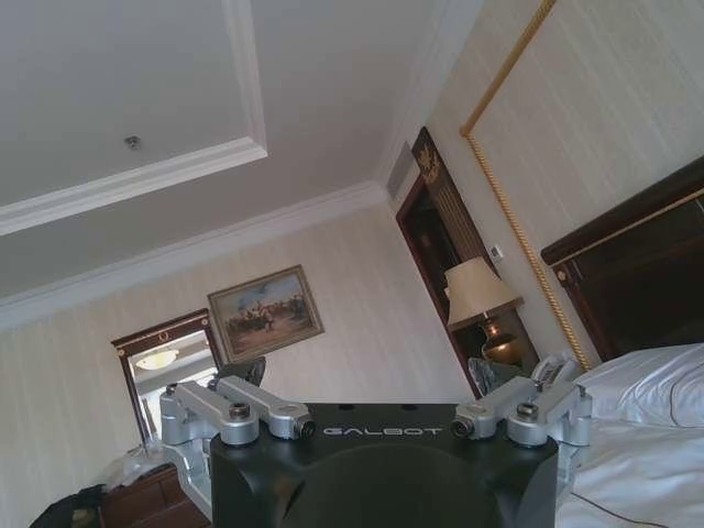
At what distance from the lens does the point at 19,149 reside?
2.135 m

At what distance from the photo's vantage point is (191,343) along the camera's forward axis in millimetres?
3391

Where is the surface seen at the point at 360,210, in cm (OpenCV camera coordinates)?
(12.7, -51.8, 389.9)

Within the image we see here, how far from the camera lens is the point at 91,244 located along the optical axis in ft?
9.993

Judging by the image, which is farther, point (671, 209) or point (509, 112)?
point (509, 112)

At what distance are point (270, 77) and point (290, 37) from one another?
0.846ft

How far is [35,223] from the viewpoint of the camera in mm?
2556

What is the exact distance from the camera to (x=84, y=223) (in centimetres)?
276.4

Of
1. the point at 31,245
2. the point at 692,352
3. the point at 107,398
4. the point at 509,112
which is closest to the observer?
the point at 692,352

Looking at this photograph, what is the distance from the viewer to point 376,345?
141.18 inches

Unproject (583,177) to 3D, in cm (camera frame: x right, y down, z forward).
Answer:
(94.7, -36.1, 170.4)

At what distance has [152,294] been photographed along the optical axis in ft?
11.506

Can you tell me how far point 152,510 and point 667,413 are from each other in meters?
2.824

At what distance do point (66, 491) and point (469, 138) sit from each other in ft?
11.828

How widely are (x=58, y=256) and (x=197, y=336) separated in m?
1.126

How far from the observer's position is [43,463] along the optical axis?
309.3 cm

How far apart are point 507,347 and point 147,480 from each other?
2.355 metres

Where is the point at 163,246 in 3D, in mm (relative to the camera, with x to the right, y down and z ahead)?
(-1505, -174, 3537)

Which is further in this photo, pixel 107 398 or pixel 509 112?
pixel 107 398

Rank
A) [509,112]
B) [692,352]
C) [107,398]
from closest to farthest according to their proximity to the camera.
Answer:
[692,352] < [509,112] < [107,398]

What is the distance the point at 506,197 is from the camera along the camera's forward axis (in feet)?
7.340

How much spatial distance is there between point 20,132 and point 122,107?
1.565 ft

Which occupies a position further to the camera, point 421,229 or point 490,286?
point 421,229
